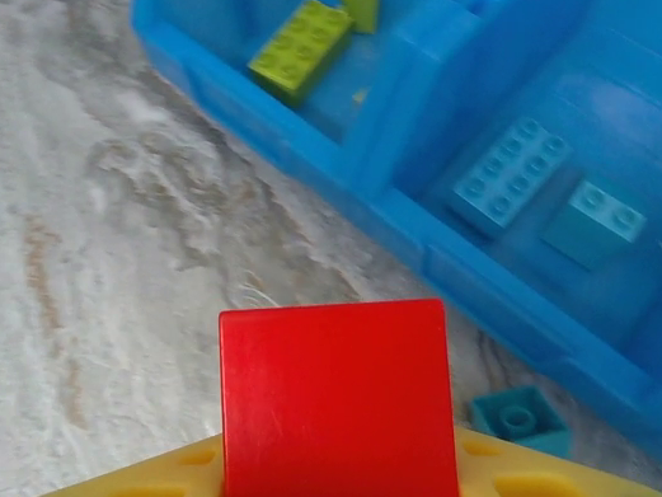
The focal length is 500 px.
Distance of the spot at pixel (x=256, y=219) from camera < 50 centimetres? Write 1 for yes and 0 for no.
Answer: 1
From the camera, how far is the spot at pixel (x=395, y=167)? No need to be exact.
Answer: 21 centimetres
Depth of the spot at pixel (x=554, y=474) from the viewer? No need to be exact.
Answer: 7 centimetres
